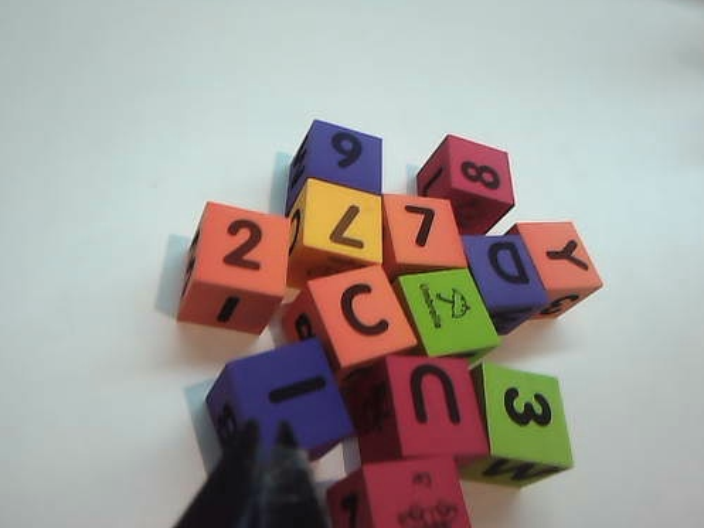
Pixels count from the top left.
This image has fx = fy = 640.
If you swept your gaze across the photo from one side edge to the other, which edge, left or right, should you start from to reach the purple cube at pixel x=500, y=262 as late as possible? left
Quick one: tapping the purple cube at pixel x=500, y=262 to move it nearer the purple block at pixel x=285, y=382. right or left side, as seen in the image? right
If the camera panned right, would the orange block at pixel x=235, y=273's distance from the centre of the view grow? yes
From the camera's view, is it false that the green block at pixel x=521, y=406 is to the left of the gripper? yes
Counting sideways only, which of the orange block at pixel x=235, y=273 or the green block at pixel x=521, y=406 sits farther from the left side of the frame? the green block
